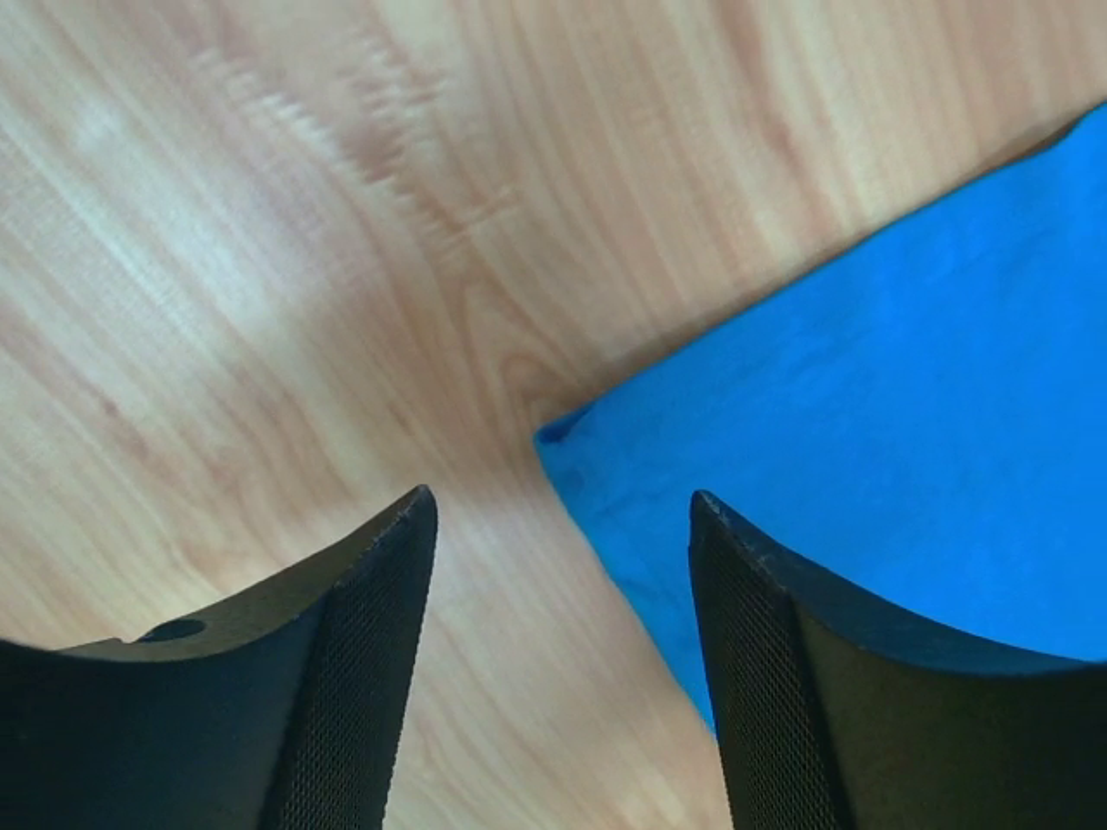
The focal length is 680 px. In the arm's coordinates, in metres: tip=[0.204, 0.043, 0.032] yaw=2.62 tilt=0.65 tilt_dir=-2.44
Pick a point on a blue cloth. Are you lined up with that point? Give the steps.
Blue cloth: pixel (896, 415)
Spot straight below the gripper: (537, 477)
Error right in the picture: about 0.105 m
Error up in the picture: about 0.011 m
Picture right, in the arm's axes = (cos(yaw), sin(yaw)) = (cos(2.62), sin(2.62)) = (-0.867, 0.498)
Picture up, in the arm's axes = (-sin(yaw), cos(yaw)) = (-0.498, -0.867)
Move = error right * picture right + error up * picture up = 0.105 * (-0.867, 0.498) + 0.011 * (-0.498, -0.867) = (-0.097, 0.043) m
Goal = tip + move = (0.204, 0.043) + (-0.097, 0.043) = (0.107, 0.086) m
Length of the move = sqrt((-0.097)^2 + 0.043^2) = 0.106 m
Lined up (within 0.02 m)? 0.106 >= 0.02, so no
